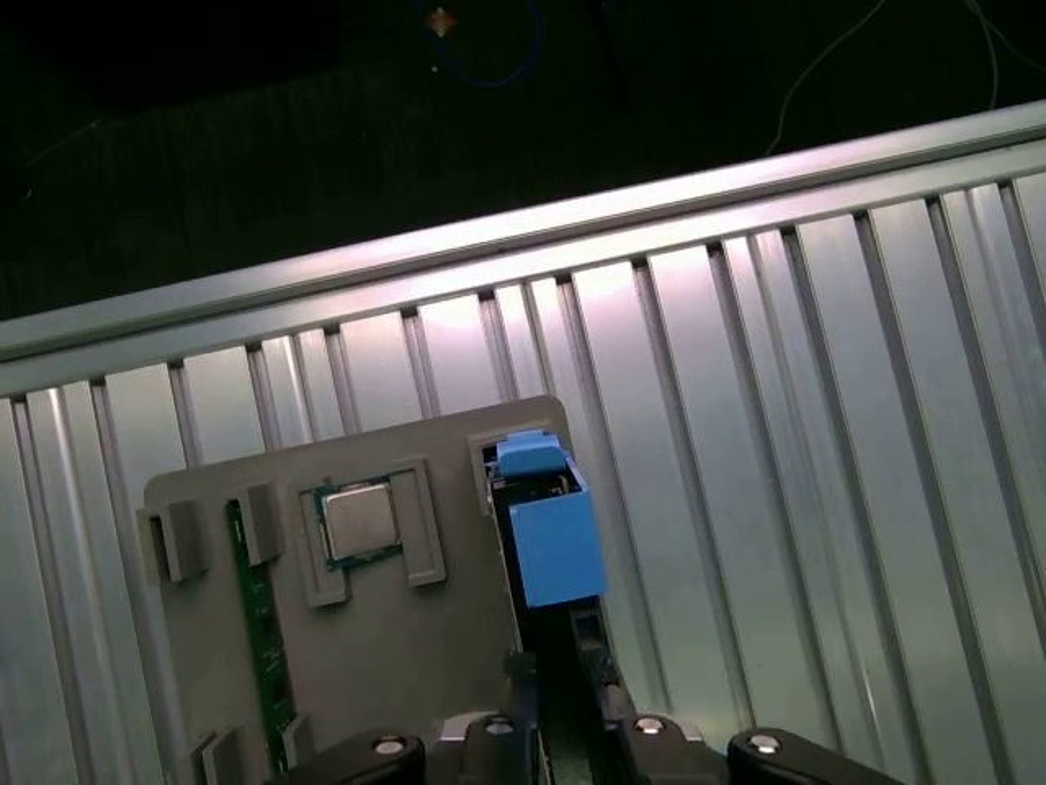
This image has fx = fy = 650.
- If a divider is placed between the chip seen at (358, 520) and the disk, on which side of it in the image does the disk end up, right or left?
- right
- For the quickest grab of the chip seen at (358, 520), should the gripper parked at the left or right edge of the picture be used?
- left
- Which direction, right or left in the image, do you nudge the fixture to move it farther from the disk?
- left
